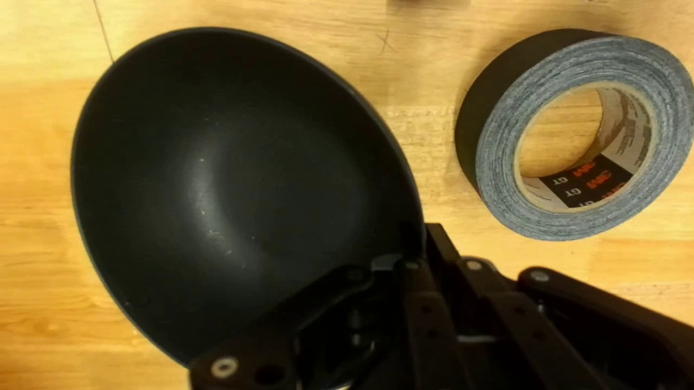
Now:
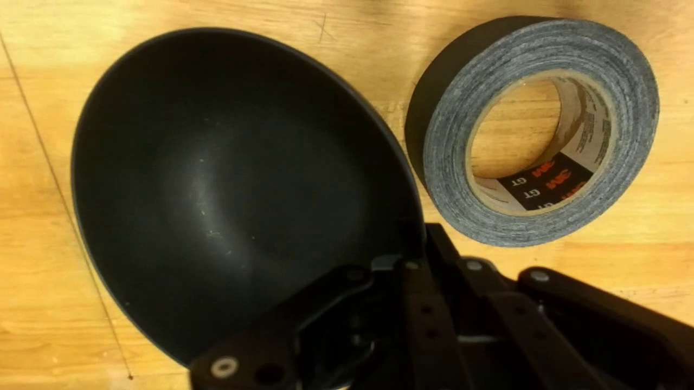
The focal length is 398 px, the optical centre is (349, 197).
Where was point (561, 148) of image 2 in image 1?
[602, 150]
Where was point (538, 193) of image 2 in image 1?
[579, 191]
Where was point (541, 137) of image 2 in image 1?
[583, 140]
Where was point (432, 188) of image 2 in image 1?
[482, 187]
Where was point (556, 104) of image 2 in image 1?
[598, 109]
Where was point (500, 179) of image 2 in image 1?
[542, 177]
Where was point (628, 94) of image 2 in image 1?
[669, 103]
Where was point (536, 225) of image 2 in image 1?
[577, 221]
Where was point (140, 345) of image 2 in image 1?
hidden
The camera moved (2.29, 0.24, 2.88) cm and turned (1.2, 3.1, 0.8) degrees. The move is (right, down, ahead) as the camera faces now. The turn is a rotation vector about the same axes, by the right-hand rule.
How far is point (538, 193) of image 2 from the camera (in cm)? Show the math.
Same point in image 1: (579, 191)
Lens distortion: small
Corrected for the turn = (579, 191) rotated by (-1.2, -3.1, -0.8) degrees = (551, 196)
Disparity in x = 551 − 538 = 13 px
Pixels from centre = 551 − 349 = 202 px
Depth = (focal length × move right − pixels from centre × move ahead) / disparity = (398 × 2.29 − 202 × 2.88) / 13 = (911.42 − 581.76) / 13 = 329.66 / 13 = 25.4 cm
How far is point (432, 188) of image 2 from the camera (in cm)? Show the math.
Same point in image 1: (482, 187)
Lens distortion: small
Corrected for the turn = (482, 187) rotated by (-1.2, -3.1, -0.8) degrees = (458, 194)
Disparity in x = 458 − 432 = 26 px
Pixels from centre = 458 − 349 = 109 px
Depth = (focal length × move right − pixels from centre × move ahead) / disparity = (398 × 2.29 − 109 × 2.88) / 26 = (911.42 − 313.92) / 26 = 597.5 / 26 = 23.0 cm
